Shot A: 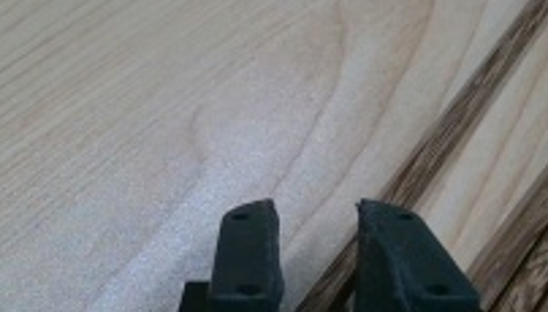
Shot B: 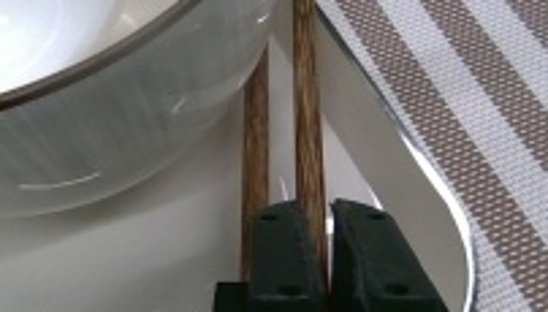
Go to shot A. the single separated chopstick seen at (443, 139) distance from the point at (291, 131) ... 1.3 inches.
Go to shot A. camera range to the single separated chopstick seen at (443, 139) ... 5.3 inches.
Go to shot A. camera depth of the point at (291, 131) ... 5.2 inches.
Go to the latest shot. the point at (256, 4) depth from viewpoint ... 4.2 inches.
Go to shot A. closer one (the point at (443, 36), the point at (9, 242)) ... The point at (9, 242).
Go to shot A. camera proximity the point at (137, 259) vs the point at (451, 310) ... The point at (451, 310).
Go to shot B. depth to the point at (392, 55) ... 6.8 inches.
